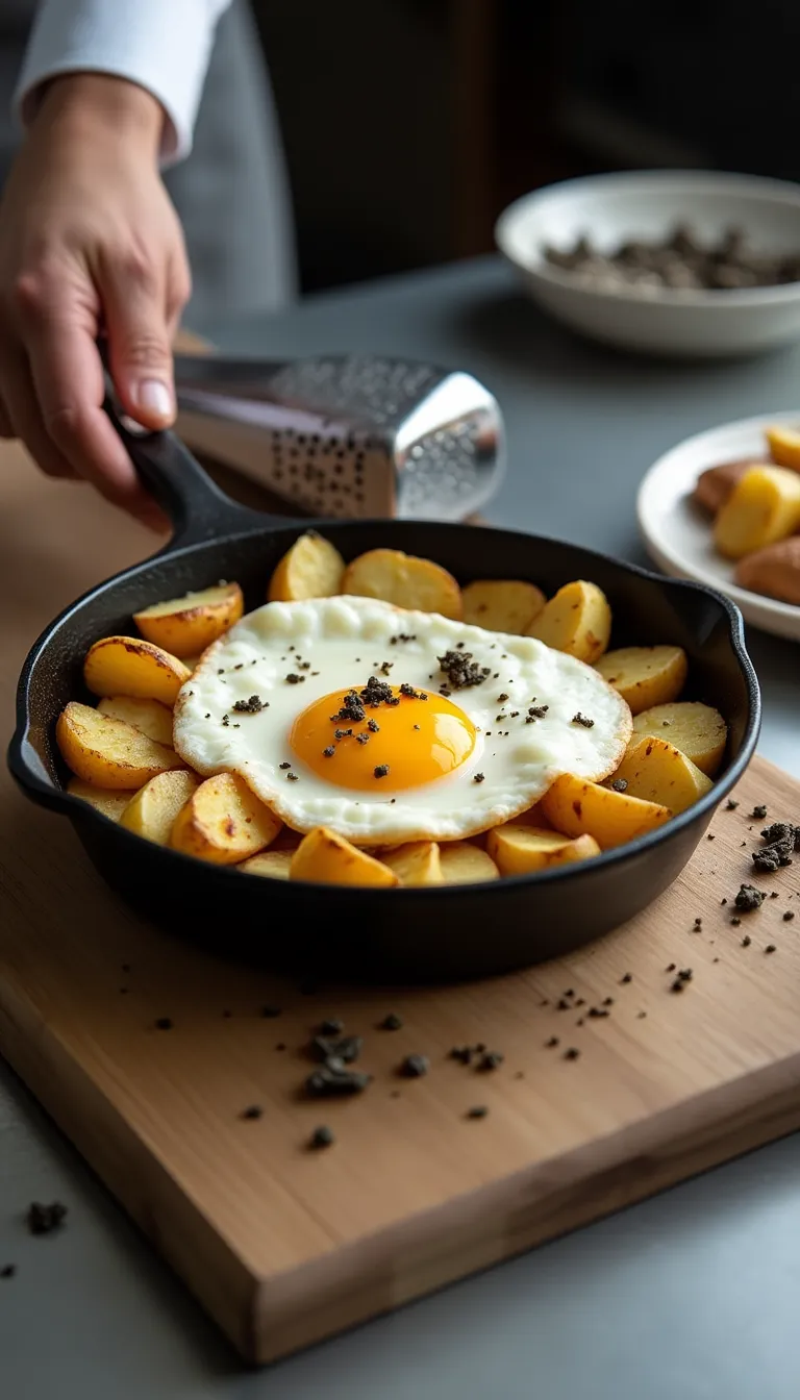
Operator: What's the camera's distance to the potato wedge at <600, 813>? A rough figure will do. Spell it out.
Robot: sixty-three centimetres
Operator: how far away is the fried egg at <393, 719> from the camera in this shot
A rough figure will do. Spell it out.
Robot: sixty-seven centimetres
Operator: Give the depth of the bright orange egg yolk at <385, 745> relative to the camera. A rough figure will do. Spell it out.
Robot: sixty-seven centimetres
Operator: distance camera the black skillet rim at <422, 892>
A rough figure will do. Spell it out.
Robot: fifty-eight centimetres
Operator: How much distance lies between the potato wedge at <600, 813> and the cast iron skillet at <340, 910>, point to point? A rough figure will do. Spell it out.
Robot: nine centimetres
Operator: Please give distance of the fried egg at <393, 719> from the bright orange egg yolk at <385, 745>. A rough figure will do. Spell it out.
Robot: one centimetre
